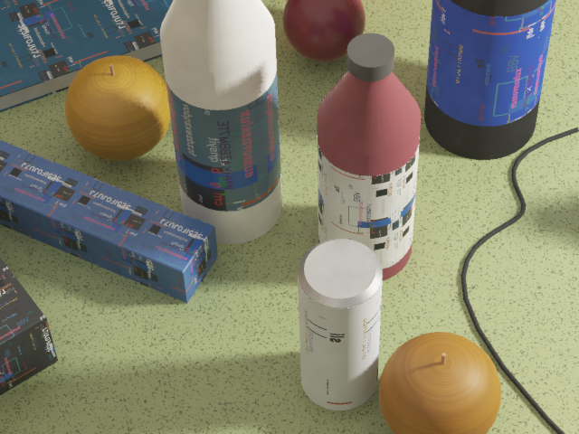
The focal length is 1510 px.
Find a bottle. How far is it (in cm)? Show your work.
Location: (369, 155)
Edges: (317, 153), (417, 159)
Span in pixels = √((417 - 317)² + (159 - 153)²) = 100 px
Real span ≈ 6.7 cm
Distance from the camera = focal length · real span / span in pixels = 1510 · 6.7 / 100 = 101.2 cm
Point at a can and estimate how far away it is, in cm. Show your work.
Location: (339, 323)
Edges: (299, 325), (379, 325)
Span in pixels = 379 - 299 = 80 px
Real span ≈ 5.1 cm
Distance from the camera = focal length · real span / span in pixels = 1510 · 5.1 / 80 = 96.3 cm
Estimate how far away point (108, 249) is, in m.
1.082
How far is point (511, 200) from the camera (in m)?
1.138
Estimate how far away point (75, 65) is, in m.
1.209
